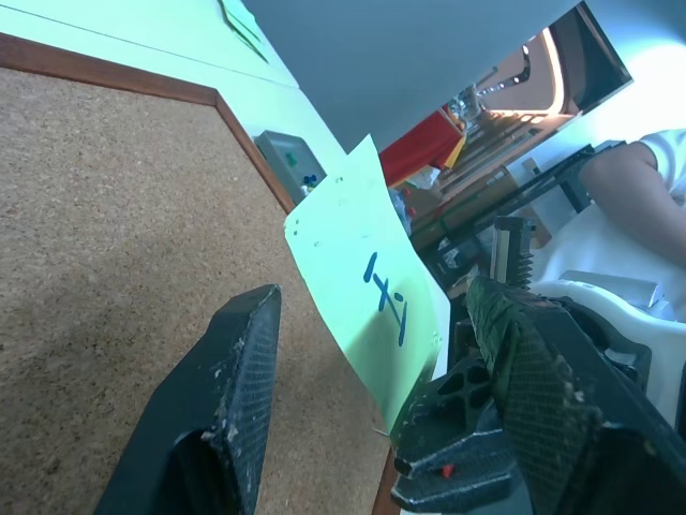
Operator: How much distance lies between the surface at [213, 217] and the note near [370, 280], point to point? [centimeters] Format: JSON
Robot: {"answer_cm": 14.0}
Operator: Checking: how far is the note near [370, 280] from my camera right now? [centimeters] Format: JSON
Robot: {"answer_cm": 12.4}
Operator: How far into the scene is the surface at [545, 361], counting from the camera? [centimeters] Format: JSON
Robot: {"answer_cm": 6.8}
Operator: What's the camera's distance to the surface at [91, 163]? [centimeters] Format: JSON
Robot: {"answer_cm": 18.0}
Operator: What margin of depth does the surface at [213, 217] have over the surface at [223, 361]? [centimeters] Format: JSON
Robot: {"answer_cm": 16.7}
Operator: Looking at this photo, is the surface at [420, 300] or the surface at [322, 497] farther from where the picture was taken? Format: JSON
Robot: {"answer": "surface at [322, 497]"}
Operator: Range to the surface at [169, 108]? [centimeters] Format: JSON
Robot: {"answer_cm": 25.6}
